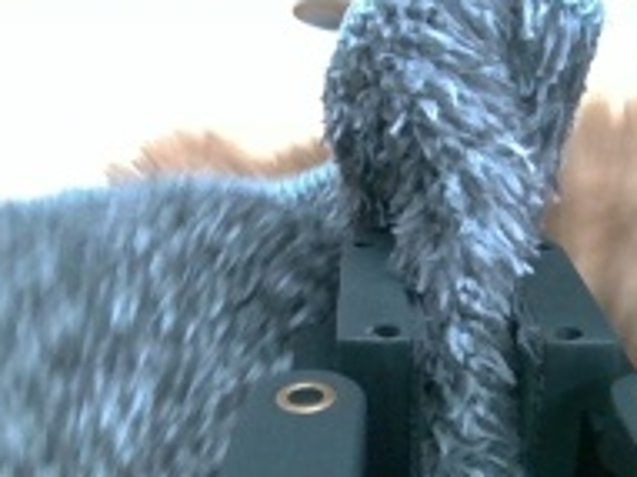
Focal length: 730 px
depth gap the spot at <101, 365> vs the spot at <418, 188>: 29 mm
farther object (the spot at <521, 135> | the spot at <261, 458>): the spot at <521, 135>
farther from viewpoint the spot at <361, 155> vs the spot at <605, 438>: the spot at <361, 155>
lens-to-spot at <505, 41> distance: 116 mm
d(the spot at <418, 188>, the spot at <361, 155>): 14 mm
